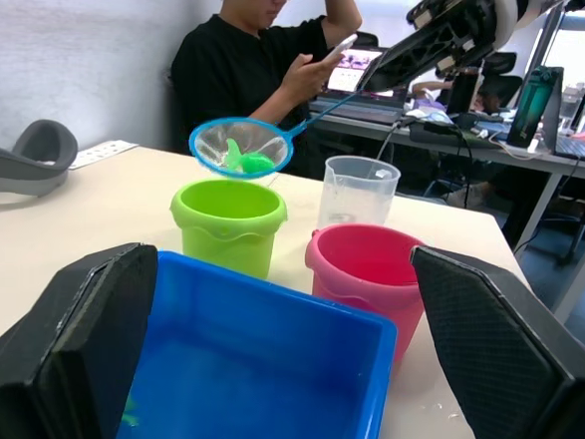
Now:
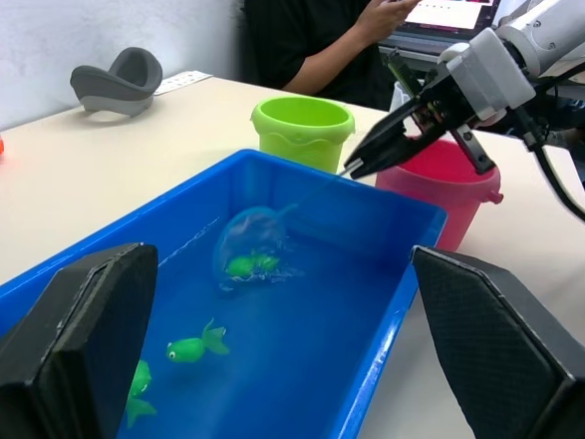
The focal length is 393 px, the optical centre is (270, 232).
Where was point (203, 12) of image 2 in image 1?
[127, 81]
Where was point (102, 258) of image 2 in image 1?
on the gripper
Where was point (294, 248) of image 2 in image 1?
[225, 368]
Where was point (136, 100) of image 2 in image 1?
[43, 178]
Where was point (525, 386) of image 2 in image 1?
on the gripper
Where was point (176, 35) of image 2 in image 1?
[97, 104]
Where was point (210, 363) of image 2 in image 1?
out of view
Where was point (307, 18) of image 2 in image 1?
[235, 87]
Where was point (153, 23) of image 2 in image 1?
[70, 93]
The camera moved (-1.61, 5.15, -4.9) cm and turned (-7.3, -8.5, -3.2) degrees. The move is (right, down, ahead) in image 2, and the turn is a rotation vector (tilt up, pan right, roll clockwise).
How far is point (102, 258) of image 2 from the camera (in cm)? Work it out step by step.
In image 1: it moves with the camera, so can't triangulate
Depth: about 7.8 cm
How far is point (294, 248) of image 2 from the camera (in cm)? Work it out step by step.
In image 1: (225, 368)
Lens distortion: small
Corrected for the turn = (225, 368) rotated by (7.3, 8.5, 3.2) degrees = (278, 312)
Parallax in y = 312 - 248 = 64 px
Pixels from centre = 312 - 232 = 80 px
Depth = (focal length * move down - pixels from centre * move ahead) / parallax = (393 * 5.15 - 80 * (-4.9)) / 64 = (2023.95 - (-392)) / 64 = 2415.95 / 64 = 37.7 cm
